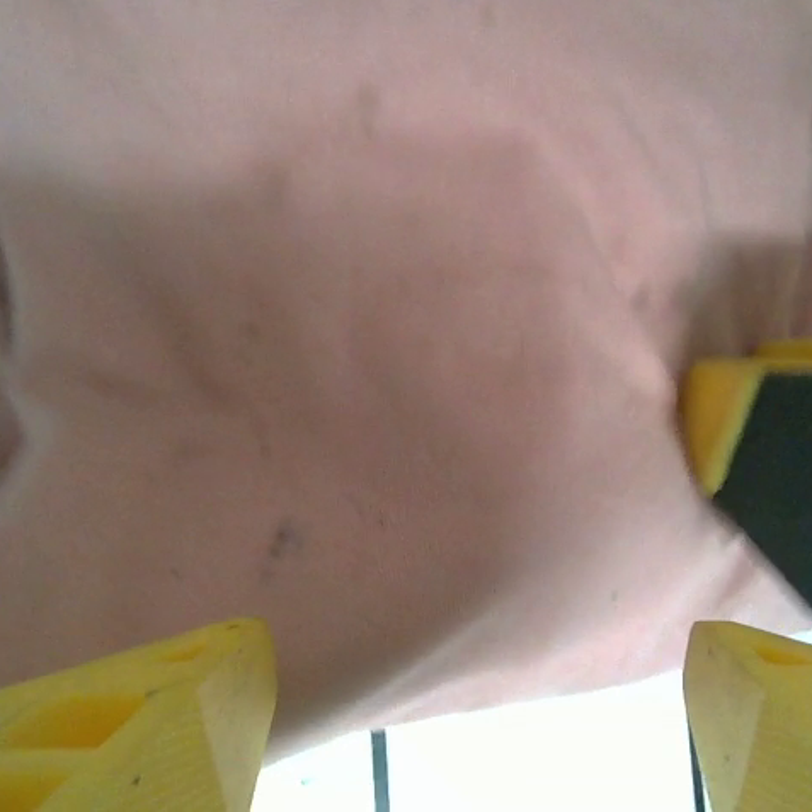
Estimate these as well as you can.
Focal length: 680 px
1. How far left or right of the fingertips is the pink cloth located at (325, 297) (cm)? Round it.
Left by 4 cm.
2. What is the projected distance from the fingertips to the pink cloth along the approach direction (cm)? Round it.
9 cm.
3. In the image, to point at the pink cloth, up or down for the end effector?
Up.
